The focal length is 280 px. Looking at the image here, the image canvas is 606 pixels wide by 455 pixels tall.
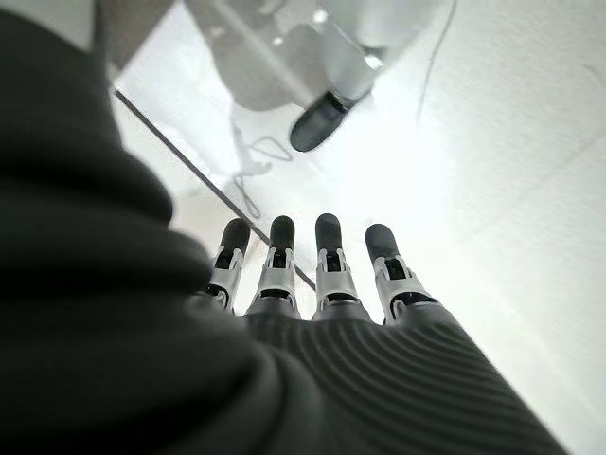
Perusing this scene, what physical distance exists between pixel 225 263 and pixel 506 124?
55.7 centimetres

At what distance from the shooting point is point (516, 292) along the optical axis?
0.513 metres

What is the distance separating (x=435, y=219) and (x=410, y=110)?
0.194 metres

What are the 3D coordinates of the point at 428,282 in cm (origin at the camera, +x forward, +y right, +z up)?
(52.6, 27.8, -9.8)

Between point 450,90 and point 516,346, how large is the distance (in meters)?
0.485

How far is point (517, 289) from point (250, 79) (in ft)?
2.009

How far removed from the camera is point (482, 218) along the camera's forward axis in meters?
0.497

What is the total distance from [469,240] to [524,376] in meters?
0.298

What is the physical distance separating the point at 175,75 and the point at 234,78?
0.107 meters

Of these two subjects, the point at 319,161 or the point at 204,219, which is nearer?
the point at 204,219

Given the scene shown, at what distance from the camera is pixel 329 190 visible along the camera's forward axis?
51.4 centimetres

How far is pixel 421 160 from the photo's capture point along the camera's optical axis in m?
0.488

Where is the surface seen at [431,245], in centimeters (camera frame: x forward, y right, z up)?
(51.4, 27.7, -3.0)

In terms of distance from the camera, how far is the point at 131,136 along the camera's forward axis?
0.378 metres

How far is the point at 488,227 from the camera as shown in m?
0.498

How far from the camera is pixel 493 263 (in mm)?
509

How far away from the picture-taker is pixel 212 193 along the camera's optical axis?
449 millimetres

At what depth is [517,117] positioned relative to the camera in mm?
455

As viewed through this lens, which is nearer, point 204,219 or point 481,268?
point 204,219

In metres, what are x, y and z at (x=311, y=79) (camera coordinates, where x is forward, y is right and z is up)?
(0.481, 0.054, 0.257)
